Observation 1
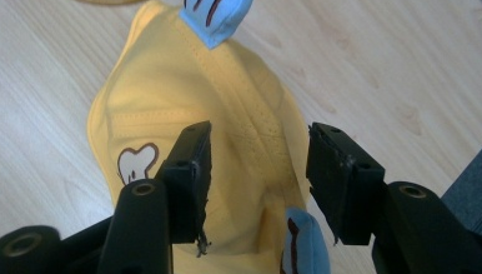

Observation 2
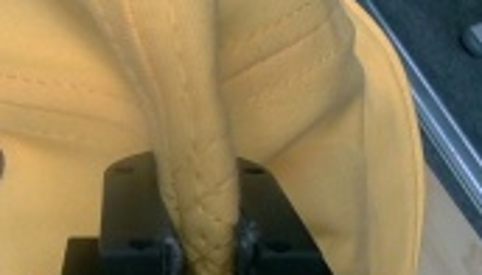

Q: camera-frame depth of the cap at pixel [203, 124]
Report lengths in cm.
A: 8.8 centimeters
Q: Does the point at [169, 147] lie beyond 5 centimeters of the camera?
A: yes
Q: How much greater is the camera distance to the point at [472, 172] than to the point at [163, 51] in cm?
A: 127.7 centimeters
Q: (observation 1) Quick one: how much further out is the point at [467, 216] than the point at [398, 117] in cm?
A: 78.0 centimeters
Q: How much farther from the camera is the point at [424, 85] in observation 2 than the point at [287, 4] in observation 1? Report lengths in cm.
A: 114.8 centimeters
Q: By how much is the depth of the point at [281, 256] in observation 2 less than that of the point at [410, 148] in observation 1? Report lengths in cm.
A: 21.0 centimeters
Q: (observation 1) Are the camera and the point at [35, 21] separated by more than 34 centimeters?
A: no
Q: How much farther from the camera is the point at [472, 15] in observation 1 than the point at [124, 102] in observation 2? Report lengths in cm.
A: 20.8 centimeters
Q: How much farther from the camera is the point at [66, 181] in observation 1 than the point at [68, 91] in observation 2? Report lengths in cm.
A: 9.1 centimeters
